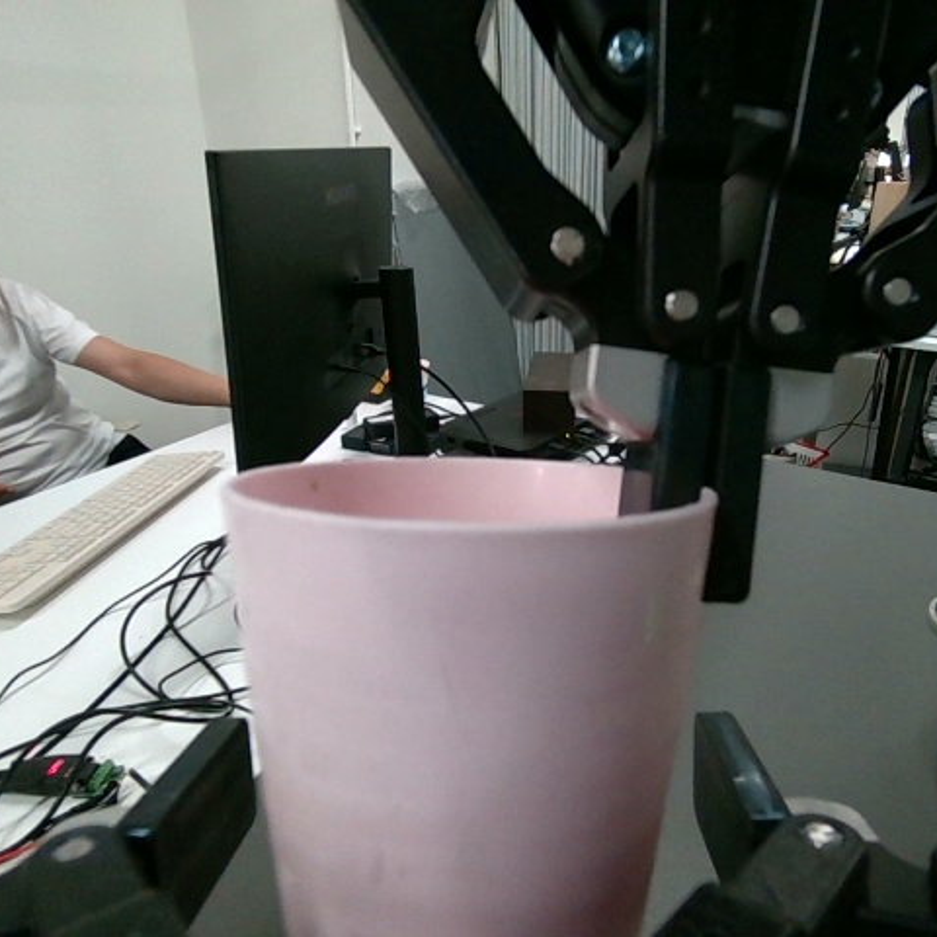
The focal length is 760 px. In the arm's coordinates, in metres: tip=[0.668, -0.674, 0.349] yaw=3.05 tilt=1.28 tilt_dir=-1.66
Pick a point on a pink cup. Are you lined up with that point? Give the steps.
Pink cup: at (471, 639)
Going straight down, the gripper lands: below the picture
Error right in the picture ≈ 0.003 m
Error up in the picture ≈ -0.039 m (as if seen from straight overhead; perspective puts the point's pixel above the landing spot)
Picture right, in the arm's axes = (cos(yaw), sin(yaw)) = (cos(3.05), sin(3.05)) = (-0.996, 0.091)
Picture up, in the arm's axes = (-sin(yaw), cos(yaw)) = (-0.091, -0.996)
Move = error right × picture right + error up × picture up = 0.003 × (-0.996, 0.091) + (-0.039) × (-0.091, -0.996) = (0.001, 0.039) m
Goal = tip + move = (0.668, -0.674) + (0.001, 0.039) = (0.669, -0.635) m
Distance to move = √(0.001² + 0.039²) = 0.039 m
Lined up (within 0.02 m)? 0.039 ≥ 0.02, so no
